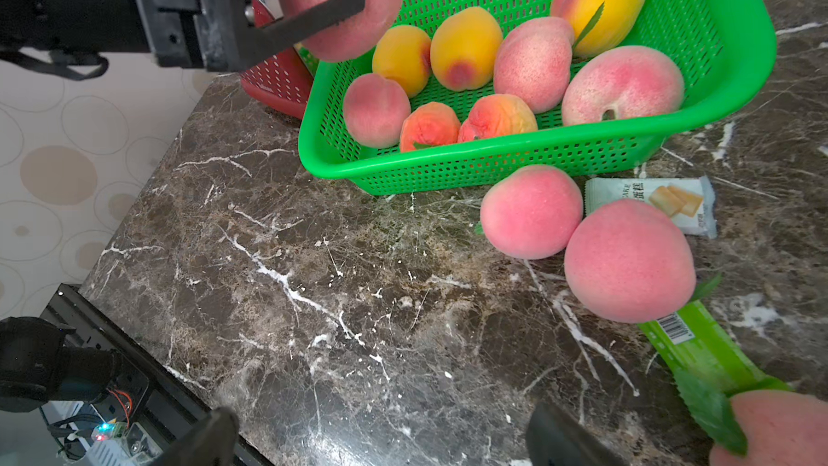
Splitting the image down the middle and listing items per half, on which half's list, right or left, does the white snack packet at (682, 197) appear? Answer: right
Sharing only one half of the picture, right or left, which half would mostly leave out the white snack packet at (682, 197)? Answer: left
After mirroring the image top-to-bottom, which would appear higher, the leaf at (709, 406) or the white snack packet at (682, 197)? Answer: the leaf
